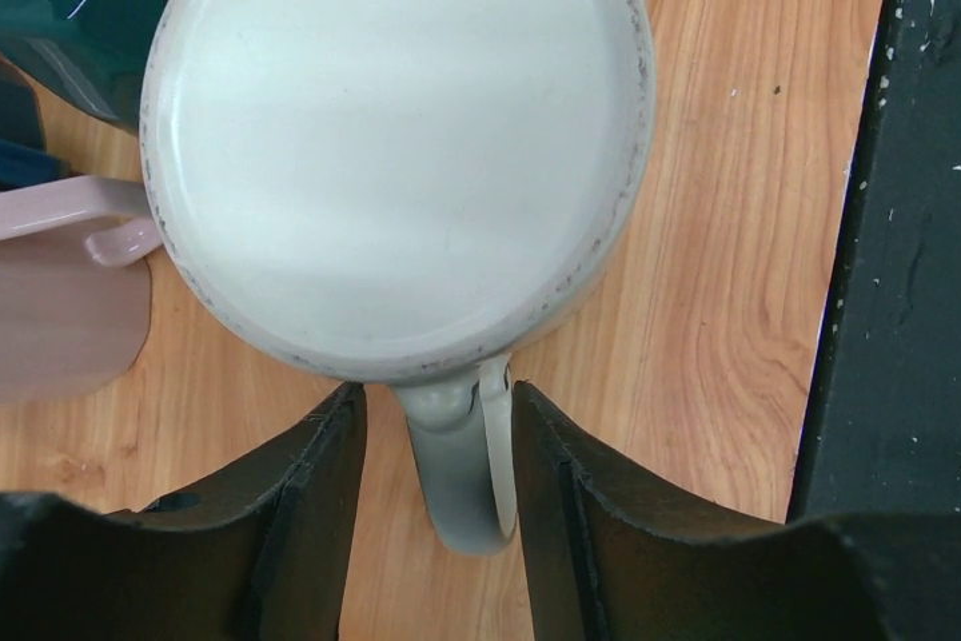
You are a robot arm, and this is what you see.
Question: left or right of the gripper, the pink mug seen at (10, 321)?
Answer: left

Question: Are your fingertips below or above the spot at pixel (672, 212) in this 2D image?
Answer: below

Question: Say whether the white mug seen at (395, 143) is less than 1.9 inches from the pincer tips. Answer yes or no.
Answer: no

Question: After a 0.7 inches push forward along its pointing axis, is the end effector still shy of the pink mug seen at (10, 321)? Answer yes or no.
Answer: yes

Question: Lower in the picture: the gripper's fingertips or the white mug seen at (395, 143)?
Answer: the gripper's fingertips

